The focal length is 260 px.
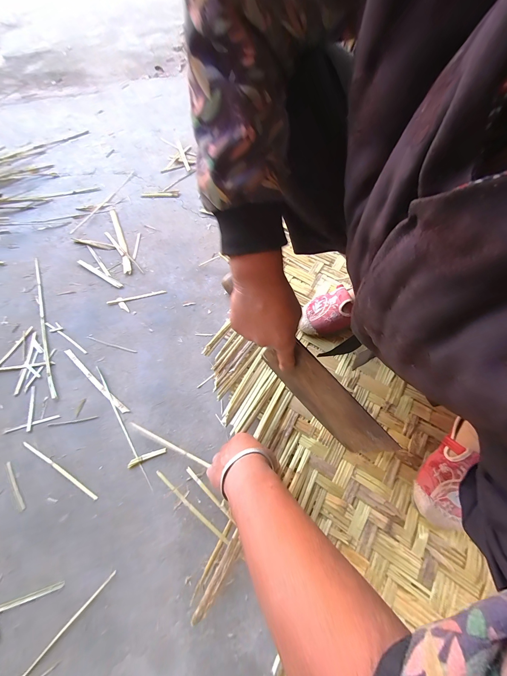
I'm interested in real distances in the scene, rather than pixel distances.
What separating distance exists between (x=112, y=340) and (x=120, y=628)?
1.468ft

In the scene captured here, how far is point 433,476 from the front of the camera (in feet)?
1.233

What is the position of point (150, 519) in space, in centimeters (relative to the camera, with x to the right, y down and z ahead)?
(-15.5, 27.3, 38.8)

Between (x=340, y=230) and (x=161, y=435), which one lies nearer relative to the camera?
(x=340, y=230)

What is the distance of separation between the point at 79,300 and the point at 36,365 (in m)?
0.170

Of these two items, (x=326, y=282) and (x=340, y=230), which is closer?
(x=340, y=230)

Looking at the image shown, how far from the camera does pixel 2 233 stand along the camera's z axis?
0.724m

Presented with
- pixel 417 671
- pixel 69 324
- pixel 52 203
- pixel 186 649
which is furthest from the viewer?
pixel 52 203

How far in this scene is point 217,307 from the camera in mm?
586

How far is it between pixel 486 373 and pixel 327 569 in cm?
15.0

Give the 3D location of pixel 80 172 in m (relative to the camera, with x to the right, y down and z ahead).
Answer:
(-0.587, -0.561, 0.873)

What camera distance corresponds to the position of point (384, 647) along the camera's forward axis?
4.75 inches

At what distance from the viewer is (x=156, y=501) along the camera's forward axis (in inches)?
15.70

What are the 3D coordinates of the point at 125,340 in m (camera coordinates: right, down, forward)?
(-0.272, 0.006, 0.546)

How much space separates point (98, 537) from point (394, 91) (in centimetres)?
56.8

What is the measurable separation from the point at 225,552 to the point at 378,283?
1.273 feet

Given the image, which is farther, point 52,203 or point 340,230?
point 52,203

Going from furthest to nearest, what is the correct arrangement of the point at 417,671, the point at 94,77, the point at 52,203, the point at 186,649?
the point at 94,77 > the point at 52,203 > the point at 186,649 > the point at 417,671

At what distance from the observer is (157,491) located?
40.5cm

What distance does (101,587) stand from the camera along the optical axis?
1.147 ft

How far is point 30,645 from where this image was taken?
1.069 feet

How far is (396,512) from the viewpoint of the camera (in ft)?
1.246

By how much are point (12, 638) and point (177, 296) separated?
56.7cm
